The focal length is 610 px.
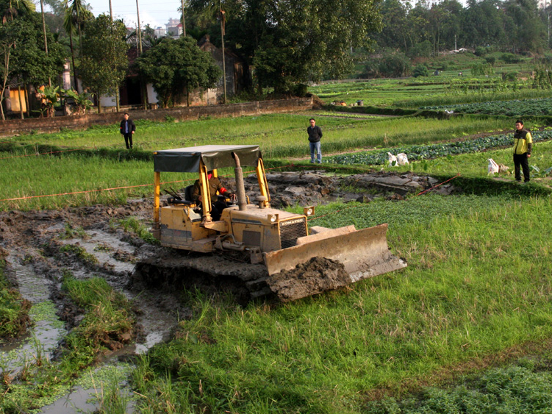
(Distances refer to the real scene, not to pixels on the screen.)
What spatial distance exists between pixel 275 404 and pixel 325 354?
38.0 inches

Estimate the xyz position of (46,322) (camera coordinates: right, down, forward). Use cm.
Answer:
(-308, 155, 840)

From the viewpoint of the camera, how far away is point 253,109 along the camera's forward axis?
125 feet

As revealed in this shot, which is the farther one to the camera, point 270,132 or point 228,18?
point 228,18

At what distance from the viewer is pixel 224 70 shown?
128 feet

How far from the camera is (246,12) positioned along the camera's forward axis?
40933 mm

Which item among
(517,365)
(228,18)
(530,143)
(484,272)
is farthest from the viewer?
(228,18)

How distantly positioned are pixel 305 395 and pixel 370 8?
131 feet

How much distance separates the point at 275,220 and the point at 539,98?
3472 centimetres

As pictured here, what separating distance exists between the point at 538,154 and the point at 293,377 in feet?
49.4

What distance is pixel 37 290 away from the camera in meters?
9.79

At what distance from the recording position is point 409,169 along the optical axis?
16579 mm

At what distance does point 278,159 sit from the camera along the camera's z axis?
65.4 feet

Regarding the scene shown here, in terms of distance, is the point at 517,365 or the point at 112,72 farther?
the point at 112,72

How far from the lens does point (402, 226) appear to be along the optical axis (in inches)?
435

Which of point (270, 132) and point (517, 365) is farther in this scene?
point (270, 132)

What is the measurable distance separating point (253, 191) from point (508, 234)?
300 inches

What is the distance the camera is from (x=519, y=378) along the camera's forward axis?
5515 millimetres

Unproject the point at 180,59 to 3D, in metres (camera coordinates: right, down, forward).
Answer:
(-5.76, -8.89, 37.34)

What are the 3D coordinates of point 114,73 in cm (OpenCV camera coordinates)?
(-881, -726, 3384)

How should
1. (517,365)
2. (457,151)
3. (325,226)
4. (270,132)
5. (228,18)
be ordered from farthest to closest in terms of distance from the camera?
1. (228,18)
2. (270,132)
3. (457,151)
4. (325,226)
5. (517,365)

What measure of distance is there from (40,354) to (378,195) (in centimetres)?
944

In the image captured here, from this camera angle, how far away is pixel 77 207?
608 inches
